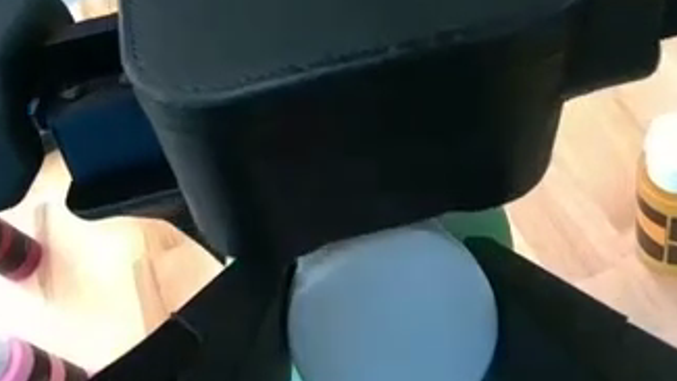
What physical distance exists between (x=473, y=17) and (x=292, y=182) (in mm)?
25

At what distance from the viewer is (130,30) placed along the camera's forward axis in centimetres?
6.8

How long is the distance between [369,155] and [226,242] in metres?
0.022

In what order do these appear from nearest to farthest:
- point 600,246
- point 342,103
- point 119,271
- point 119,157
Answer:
point 342,103
point 119,157
point 600,246
point 119,271

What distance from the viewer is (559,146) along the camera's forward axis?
0.396 metres

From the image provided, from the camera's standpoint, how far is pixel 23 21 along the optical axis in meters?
0.130

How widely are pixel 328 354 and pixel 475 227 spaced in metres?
0.036

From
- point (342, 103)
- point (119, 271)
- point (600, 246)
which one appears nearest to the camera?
point (342, 103)

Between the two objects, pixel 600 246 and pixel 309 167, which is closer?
pixel 309 167

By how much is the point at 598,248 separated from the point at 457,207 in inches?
12.04

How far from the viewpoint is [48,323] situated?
463 millimetres

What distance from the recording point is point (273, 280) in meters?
0.088

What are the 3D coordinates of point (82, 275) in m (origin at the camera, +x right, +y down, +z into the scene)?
(-0.181, 0.060, 0.474)

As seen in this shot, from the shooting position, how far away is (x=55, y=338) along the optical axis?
45.5 centimetres

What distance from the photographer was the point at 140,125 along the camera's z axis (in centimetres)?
12.6

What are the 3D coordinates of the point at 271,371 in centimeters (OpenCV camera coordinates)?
(-0.8, 2.1, 8.2)

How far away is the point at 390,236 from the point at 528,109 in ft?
0.074

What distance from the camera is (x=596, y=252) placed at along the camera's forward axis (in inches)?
14.15

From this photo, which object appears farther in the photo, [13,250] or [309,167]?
[13,250]

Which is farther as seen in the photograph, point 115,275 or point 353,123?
point 115,275

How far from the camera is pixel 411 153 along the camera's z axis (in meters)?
0.072

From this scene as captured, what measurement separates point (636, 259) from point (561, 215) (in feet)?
0.145

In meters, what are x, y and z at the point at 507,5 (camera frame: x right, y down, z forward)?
(0.016, -0.017, 0.062)
